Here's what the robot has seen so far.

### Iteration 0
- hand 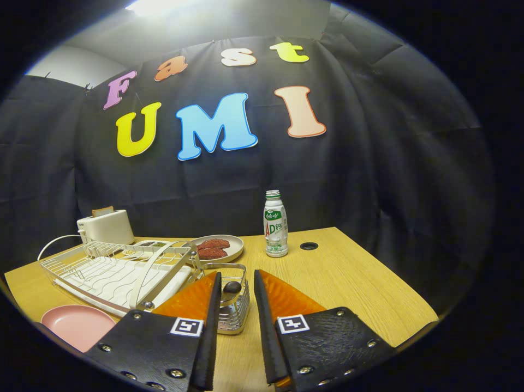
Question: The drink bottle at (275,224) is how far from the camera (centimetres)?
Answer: 43.9 cm.

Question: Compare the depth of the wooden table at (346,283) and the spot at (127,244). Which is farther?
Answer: The spot at (127,244).

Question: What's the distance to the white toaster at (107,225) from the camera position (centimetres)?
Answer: 45.6 cm.

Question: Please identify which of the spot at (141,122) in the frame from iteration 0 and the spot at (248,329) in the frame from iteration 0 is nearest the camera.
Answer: The spot at (248,329) in the frame from iteration 0.


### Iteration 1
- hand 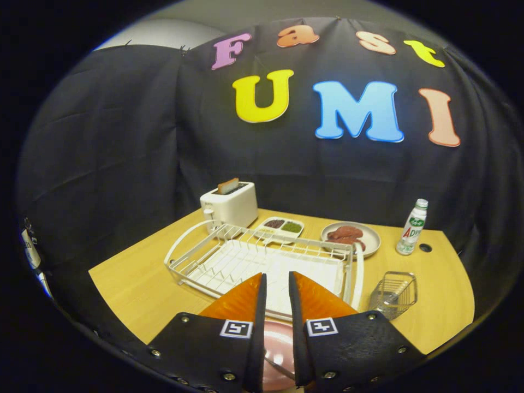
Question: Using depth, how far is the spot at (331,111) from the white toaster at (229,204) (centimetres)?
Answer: 55.9 cm.


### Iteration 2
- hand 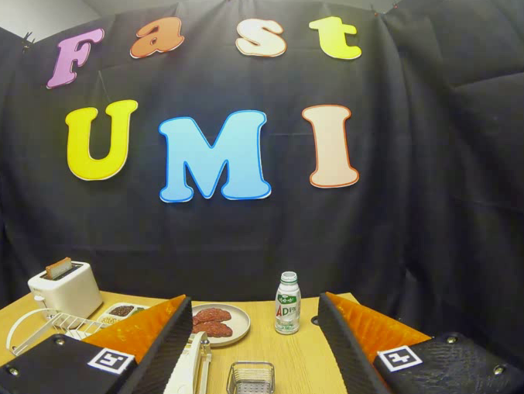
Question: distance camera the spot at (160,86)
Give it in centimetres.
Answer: 73.1 cm.

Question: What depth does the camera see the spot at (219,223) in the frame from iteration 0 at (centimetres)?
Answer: 69.7 cm.

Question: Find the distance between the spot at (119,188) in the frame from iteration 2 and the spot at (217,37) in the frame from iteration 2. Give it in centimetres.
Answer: 69.4 cm.

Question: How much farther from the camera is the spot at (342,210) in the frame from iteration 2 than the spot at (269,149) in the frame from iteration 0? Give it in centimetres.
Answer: 10.7 cm.

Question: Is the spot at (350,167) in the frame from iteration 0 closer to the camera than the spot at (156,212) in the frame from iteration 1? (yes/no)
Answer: Yes.

